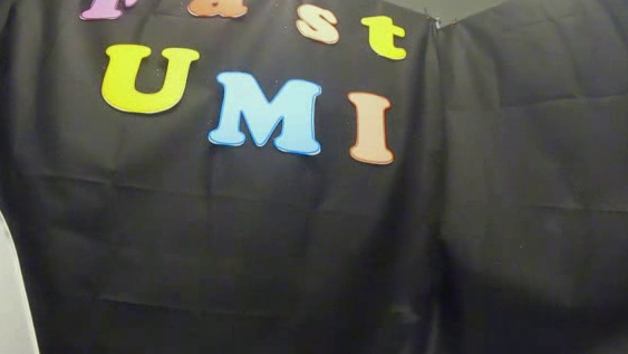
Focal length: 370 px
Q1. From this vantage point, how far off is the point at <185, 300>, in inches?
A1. Around 37 in.

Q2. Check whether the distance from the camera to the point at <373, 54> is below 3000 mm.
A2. Yes.

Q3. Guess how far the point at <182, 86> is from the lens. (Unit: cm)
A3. Around 114 cm.

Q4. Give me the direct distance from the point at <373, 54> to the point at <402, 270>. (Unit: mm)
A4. Around 968 mm.

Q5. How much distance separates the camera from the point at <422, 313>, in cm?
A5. Around 110 cm.

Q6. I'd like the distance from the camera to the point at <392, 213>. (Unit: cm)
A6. Around 125 cm.

